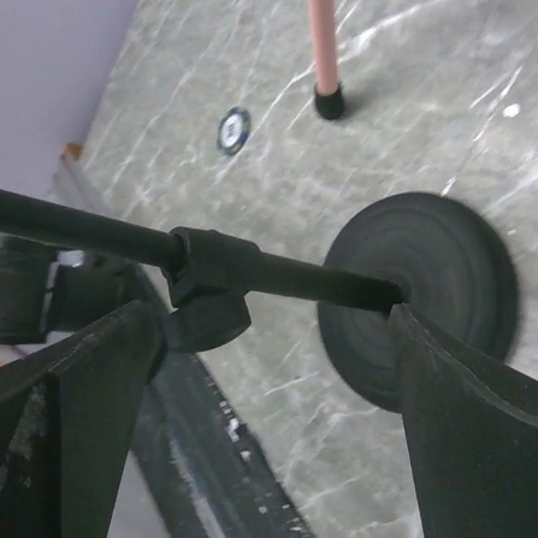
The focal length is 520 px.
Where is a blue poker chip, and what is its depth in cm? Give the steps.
Pixel: (236, 123)
Endpoints: (226, 154), (241, 109)
Size in the image = sqrt((241 - 226)**2 + (154 - 109)**2) = 47 px
Physical size ~ 3.9 cm
Depth = focal length * physical size / size in the image = 520 * 3.9 / 47 = 43.1 cm
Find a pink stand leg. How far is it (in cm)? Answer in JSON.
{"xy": [331, 99], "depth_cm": 32.1}
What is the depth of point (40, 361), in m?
0.096
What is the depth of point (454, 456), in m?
0.089
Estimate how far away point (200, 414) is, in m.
0.395
